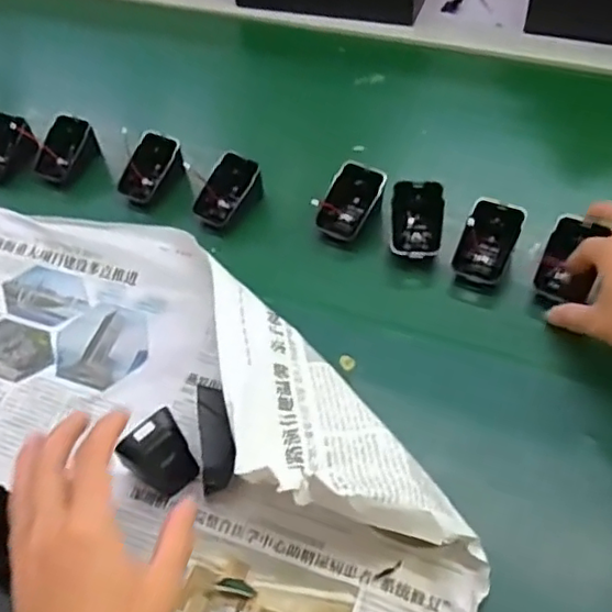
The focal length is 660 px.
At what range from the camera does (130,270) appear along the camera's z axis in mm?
561

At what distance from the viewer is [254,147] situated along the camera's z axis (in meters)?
1.071

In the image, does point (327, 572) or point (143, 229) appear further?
point (143, 229)

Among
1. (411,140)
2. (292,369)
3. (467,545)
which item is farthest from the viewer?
(411,140)

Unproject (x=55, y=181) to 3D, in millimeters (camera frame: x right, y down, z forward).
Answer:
(-252, -125, 672)

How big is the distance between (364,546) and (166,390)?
0.621 feet

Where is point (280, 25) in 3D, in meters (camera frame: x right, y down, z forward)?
(-0.031, -0.350, 0.831)

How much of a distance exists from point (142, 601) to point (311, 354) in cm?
19.7

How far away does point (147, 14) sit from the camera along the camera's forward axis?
983 millimetres

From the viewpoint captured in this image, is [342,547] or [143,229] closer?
[342,547]

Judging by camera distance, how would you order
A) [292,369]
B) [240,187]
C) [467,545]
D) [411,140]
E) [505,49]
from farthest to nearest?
[411,140]
[505,49]
[240,187]
[292,369]
[467,545]

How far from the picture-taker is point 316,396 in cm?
43.9

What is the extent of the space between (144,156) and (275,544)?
38.9 centimetres

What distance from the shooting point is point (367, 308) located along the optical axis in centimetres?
55.2

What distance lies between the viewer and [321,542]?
0.433 metres

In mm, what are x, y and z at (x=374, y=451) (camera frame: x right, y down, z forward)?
(43, 91, 416)

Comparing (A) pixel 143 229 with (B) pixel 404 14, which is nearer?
(A) pixel 143 229

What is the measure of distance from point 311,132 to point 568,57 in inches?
15.13

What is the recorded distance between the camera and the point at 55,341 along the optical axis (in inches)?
21.43

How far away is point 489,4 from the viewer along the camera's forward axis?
2.631 feet

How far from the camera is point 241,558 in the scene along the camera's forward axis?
0.430 m

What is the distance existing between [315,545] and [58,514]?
169 millimetres

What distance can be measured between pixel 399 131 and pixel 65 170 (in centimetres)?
45.4
